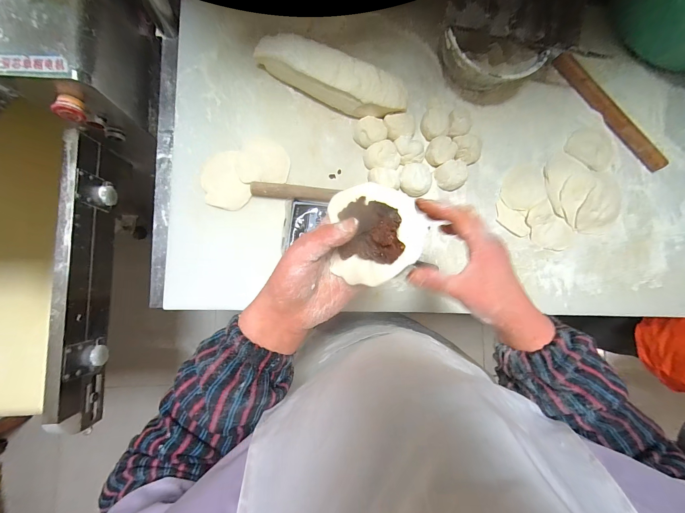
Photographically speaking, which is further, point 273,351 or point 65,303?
point 65,303

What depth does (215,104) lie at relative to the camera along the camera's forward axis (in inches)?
20.76

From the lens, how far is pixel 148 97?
558mm

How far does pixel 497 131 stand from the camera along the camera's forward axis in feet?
1.869

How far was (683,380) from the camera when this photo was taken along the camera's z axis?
778mm

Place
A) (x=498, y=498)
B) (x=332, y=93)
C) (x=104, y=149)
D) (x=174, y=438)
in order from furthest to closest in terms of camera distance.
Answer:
(x=104, y=149)
(x=332, y=93)
(x=174, y=438)
(x=498, y=498)

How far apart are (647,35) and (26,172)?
4.193 ft

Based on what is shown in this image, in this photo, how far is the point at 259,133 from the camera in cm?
52.9

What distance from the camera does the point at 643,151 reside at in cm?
56.0

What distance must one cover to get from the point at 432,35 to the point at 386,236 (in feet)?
1.751

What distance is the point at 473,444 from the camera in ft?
0.489

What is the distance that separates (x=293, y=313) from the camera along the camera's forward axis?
0.834 ft

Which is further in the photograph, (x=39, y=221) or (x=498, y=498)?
(x=39, y=221)

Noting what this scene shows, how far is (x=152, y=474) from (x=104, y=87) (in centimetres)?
52.9

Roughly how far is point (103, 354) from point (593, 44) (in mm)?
1216

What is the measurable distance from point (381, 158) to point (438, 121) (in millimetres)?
122

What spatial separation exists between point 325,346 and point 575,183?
535 mm

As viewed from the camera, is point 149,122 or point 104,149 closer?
point 149,122

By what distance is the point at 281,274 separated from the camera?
0.785 ft

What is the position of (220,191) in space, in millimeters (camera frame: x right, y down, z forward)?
(-212, -114, 513)

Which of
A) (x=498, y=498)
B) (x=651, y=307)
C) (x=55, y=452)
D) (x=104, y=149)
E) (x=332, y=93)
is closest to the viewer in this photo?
(x=498, y=498)

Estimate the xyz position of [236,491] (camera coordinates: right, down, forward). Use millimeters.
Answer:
(-59, 131, 164)

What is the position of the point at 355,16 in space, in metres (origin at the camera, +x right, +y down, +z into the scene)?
(0.024, -0.452, 0.554)
